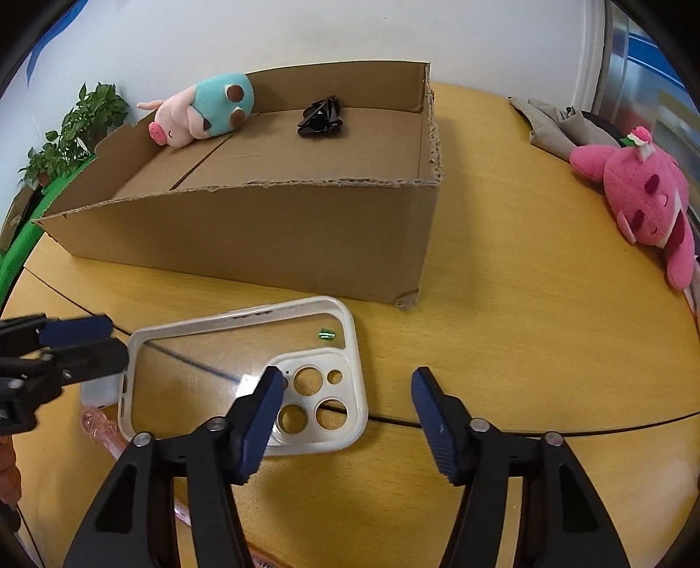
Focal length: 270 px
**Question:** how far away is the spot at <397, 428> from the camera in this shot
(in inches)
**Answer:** 4.4 inches

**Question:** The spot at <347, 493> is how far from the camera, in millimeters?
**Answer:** 97 millimeters

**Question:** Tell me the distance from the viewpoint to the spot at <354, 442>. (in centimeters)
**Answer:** 11.0 centimeters

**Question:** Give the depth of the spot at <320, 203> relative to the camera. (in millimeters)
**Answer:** 88 millimeters

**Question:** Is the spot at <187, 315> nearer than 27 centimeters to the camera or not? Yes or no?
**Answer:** yes

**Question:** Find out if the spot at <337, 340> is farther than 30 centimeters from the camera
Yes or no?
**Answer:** no

